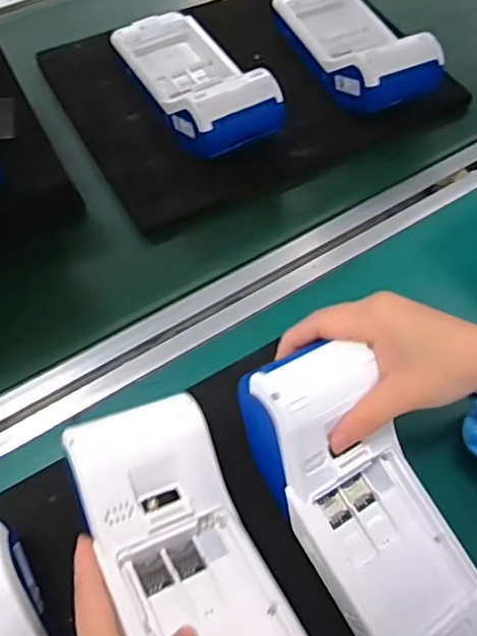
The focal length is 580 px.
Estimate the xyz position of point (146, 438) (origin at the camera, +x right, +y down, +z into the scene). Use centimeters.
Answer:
(-5.1, 6.7, 31.9)

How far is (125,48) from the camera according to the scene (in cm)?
55.2

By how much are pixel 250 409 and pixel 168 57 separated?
38.4 cm

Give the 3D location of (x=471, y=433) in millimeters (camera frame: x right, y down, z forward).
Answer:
(140, 69, 340)

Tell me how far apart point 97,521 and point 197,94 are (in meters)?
0.33

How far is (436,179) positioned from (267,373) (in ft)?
1.03

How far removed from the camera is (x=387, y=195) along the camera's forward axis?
1.732 ft

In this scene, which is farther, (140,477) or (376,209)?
(376,209)

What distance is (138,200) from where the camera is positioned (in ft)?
1.63

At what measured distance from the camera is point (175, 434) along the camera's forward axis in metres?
0.32

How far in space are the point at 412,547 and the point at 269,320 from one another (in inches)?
8.16

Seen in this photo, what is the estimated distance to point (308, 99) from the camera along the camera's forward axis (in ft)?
1.88

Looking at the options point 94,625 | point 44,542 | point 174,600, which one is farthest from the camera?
point 44,542

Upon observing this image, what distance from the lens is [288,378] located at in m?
0.30

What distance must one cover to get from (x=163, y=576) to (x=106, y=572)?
0.04 meters

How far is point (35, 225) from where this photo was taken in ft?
1.59

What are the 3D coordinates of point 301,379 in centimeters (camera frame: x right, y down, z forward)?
(3.3, 3.2, 29.9)

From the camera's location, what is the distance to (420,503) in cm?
33.3

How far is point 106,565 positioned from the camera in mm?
291

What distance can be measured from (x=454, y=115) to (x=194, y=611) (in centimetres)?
50.4

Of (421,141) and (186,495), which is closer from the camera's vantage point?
(186,495)

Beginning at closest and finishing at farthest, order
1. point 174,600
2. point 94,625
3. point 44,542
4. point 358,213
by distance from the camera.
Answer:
point 94,625 → point 174,600 → point 44,542 → point 358,213

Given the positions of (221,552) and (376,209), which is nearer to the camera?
(221,552)
